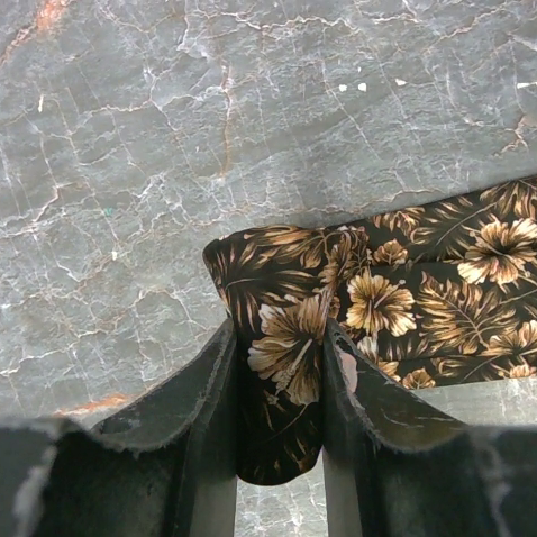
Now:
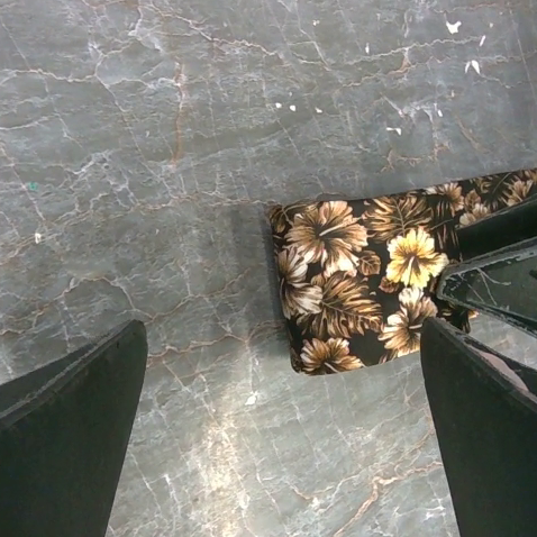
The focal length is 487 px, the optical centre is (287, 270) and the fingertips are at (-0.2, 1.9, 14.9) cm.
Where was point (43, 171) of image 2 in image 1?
[115, 197]
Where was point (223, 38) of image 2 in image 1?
[273, 22]
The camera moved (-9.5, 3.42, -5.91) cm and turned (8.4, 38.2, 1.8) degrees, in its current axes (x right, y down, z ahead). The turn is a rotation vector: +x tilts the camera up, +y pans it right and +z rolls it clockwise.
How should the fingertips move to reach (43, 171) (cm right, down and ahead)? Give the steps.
Same point in image 1: (115, 197)
Lens distortion: small
With the camera's turn undone = (115, 197) rotated by (-8.4, -38.2, -1.8) degrees = (-476, 262)
Parallax in x = -476 - 43 = -519 px
Pixels from centre = -476 - 287 = -763 px
Depth = (focal length × move right - pixels from centre × move ahead) / parallax = (487 × (-9.5) - (-763) × (-5.91)) / (-519) = (-4626.5 - 4509.33) / (-519) = -9135.83 / (-519) = 17.6 cm
Right of the camera = (x - centre x) × depth / focal length = (43 - 287) × 17.6 / 487 = -8.8 cm
Down from the camera = (y - centre y) × depth / focal length = (171 - 270) × 17.6 / 487 = -3.6 cm
From the fingertips = (right, down, depth) - fingertips = (-8.8, -3.6, 17.6) - (-0.2, 1.9, 14.9) = (-8.6, -5.5, 2.7) cm
Would the fingertips close on that exact spot? no
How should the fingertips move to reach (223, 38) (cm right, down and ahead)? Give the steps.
Same point in image 1: (273, 22)
Lens distortion: small
With the camera's turn undone = (273, 22) rotated by (-8.4, -38.2, -1.8) degrees = (-113, 57)
Parallax in x = -113 - 223 = -336 px
Pixels from centre = -113 - 287 = -400 px
Depth = (focal length × move right - pixels from centre × move ahead) / parallax = (487 × (-9.5) - (-400) × (-5.91)) / (-336) = (-4626.5 - 2364) / (-336) = -6990.5 / (-336) = 20.8 cm
Right of the camera = (x - centre x) × depth / focal length = (223 - 287) × 20.8 / 487 = -2.7 cm
Down from the camera = (y - centre y) × depth / focal length = (38 - 270) × 20.8 / 487 = -9.9 cm
From the fingertips = (right, down, depth) - fingertips = (-2.7, -9.9, 20.8) - (-0.2, 1.9, 14.9) = (-2.5, -11.8, 5.9) cm
Would the fingertips close on that exact spot? no
